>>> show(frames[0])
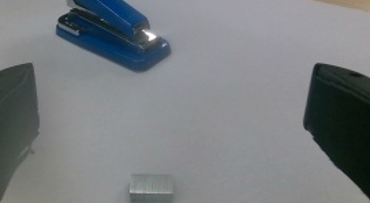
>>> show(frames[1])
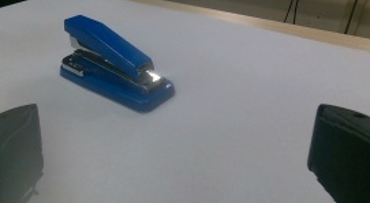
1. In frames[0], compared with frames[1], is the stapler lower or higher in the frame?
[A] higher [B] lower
[A] higher
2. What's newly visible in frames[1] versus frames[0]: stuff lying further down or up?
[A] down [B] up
[B] up
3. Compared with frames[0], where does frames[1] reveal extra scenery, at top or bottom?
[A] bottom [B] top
[B] top
